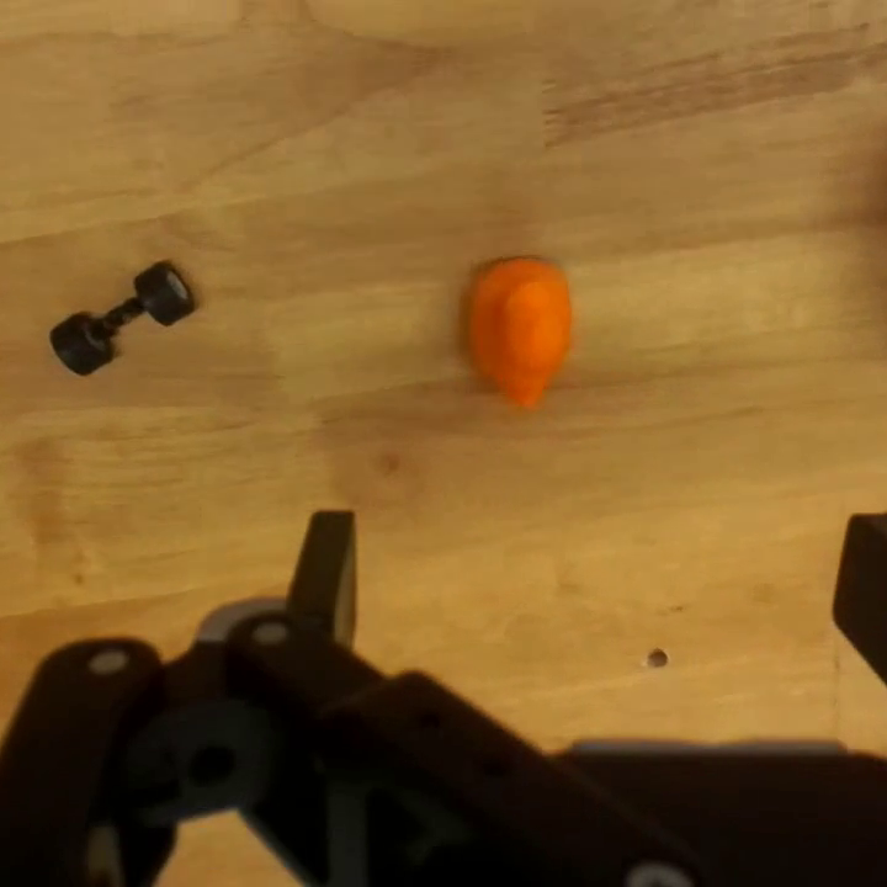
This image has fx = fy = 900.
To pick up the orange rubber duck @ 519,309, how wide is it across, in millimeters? About 36 millimeters.
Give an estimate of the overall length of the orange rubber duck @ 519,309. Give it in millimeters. About 51 millimeters.
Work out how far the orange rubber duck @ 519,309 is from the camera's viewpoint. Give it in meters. About 0.300 meters.
